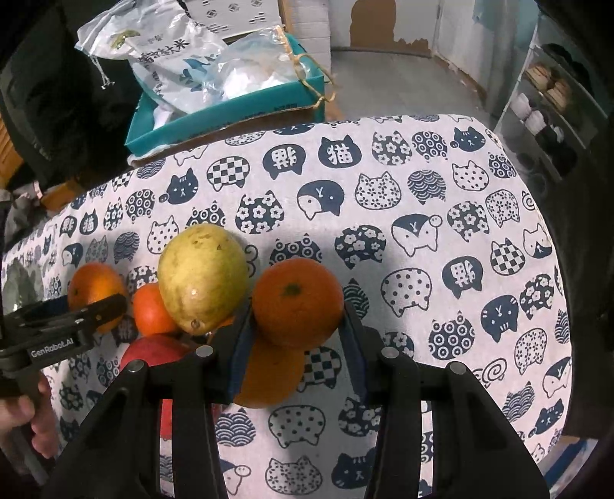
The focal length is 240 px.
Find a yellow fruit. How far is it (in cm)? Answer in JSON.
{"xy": [201, 265], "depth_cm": 12.6}
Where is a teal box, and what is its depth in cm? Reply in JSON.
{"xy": [288, 96], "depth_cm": 30.9}
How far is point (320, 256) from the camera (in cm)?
18.4
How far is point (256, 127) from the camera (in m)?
0.349
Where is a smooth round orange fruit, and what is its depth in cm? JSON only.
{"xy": [297, 297], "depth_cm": 9.4}
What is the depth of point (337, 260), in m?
0.181
